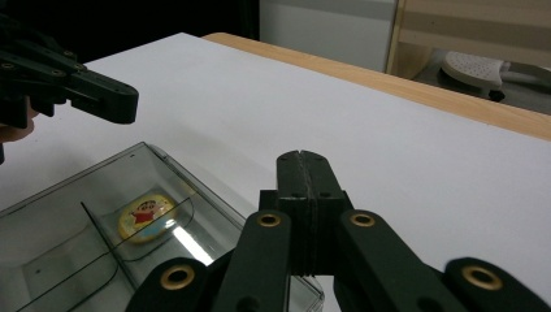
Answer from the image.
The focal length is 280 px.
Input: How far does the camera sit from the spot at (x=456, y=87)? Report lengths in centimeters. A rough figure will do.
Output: Close to 154 centimeters.
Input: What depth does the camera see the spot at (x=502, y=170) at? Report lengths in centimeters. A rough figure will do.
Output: That's 24 centimeters.
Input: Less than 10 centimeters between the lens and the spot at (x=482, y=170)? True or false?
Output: false
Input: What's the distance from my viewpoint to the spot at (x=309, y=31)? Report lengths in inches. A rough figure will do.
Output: It's roughly 61 inches from the lens.
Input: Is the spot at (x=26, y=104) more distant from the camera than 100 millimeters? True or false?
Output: true
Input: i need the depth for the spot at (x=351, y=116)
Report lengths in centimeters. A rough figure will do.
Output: Estimated at 32 centimeters.
